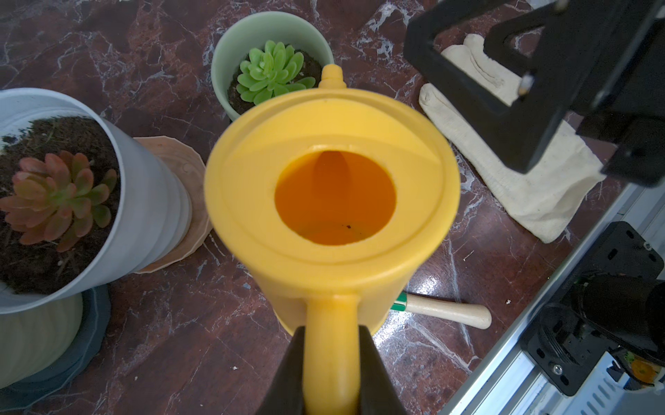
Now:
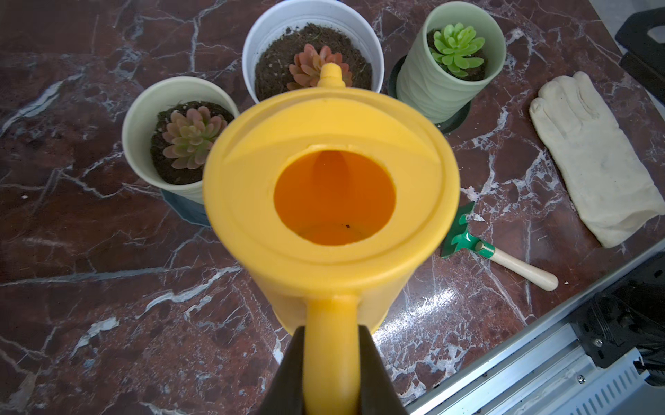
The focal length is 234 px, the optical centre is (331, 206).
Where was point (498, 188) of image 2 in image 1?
hidden
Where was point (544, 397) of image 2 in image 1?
out of view
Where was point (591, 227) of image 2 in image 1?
[523, 222]
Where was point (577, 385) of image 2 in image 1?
out of view
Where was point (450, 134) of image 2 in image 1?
hidden
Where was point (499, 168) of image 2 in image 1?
hidden
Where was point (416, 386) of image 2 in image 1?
out of view
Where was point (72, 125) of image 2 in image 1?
out of view
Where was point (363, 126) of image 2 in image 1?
moved
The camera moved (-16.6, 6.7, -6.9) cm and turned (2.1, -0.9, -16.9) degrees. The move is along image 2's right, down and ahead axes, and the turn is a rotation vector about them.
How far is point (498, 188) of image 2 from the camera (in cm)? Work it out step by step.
Match in image 1: hidden, so can't triangulate
Depth by eye ≈ 34.7 cm
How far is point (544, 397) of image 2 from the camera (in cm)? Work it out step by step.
Match in image 1: out of view, so can't triangulate
Depth by eye ≈ 30.1 cm
